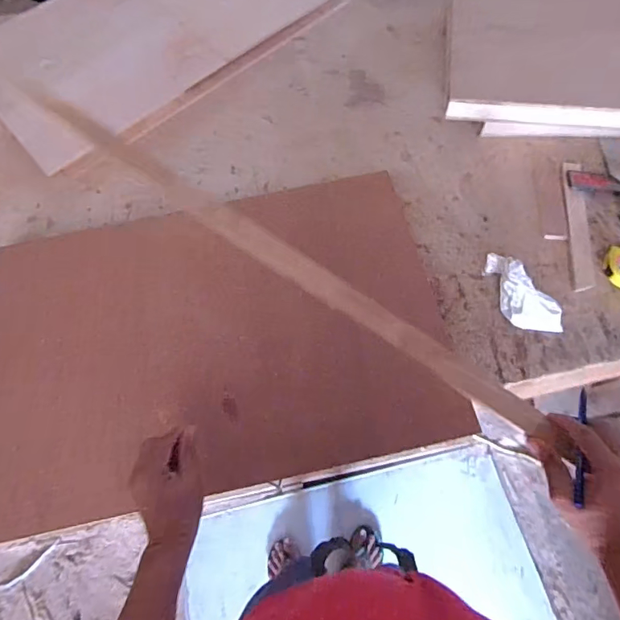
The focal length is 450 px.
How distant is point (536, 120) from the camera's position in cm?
84.7

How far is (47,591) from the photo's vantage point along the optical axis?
126.8 centimetres

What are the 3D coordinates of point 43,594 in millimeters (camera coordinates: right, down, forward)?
(-717, 762, 1264)

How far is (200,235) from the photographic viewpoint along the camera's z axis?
0.801m

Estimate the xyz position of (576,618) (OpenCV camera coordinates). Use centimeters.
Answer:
(67.1, 77.5, 120.6)

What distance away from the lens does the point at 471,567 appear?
1.336m

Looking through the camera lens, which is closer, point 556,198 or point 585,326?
point 585,326

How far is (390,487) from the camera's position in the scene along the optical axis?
138.5cm

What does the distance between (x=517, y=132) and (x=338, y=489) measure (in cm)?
106.2

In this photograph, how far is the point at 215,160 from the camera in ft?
3.051

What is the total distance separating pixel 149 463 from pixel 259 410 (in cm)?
19.1

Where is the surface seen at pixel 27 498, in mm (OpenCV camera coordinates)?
(-403, 266, 660)

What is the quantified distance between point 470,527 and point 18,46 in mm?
1734

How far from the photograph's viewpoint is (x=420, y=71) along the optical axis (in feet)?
3.204

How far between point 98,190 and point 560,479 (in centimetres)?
91.0

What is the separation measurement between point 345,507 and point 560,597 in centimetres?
58.7

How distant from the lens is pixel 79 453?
68.7 cm

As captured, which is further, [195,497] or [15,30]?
[15,30]

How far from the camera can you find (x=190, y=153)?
36.64 inches

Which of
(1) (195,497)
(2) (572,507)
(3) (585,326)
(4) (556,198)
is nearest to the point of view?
(2) (572,507)

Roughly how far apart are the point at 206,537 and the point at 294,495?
279 millimetres

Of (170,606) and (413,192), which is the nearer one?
(170,606)

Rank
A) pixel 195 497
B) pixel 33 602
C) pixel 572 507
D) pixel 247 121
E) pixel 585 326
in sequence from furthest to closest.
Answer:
pixel 33 602, pixel 247 121, pixel 585 326, pixel 195 497, pixel 572 507
